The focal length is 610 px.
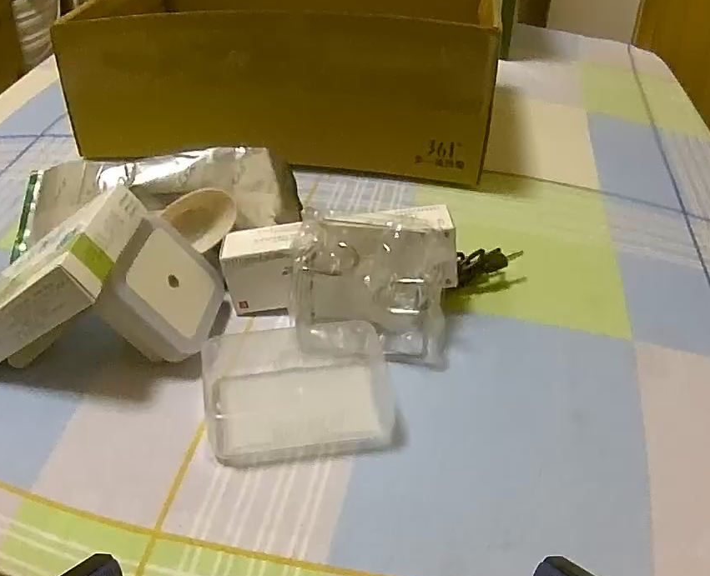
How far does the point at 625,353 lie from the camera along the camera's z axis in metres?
0.34

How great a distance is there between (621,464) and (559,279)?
0.14 meters

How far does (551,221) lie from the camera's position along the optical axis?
43.8 centimetres

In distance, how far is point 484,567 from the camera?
9.26 inches

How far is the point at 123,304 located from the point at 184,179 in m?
0.10

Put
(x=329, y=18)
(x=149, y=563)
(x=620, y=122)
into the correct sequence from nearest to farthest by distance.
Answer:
1. (x=149, y=563)
2. (x=329, y=18)
3. (x=620, y=122)

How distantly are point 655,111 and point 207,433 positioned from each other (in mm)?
595

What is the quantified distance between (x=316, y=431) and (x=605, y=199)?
1.040 feet

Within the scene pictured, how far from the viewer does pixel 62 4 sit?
1.56 m

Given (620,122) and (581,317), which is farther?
(620,122)

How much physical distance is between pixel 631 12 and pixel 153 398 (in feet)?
2.83

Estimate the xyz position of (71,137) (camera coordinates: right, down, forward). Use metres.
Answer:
(-0.259, -0.150, 0.532)

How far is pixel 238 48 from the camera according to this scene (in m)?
0.41

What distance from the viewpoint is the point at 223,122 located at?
0.46 meters

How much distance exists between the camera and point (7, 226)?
0.42m

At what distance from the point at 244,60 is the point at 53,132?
0.24 metres

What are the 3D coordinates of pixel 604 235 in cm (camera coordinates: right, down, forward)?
(18.0, -4.4, 43.0)

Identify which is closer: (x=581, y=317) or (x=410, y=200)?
(x=581, y=317)

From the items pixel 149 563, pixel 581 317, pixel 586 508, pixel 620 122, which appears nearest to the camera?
pixel 149 563

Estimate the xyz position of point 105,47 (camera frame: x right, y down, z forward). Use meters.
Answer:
(-0.182, -0.190, 0.422)

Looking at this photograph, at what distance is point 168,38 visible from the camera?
413mm

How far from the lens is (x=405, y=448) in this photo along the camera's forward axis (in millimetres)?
281
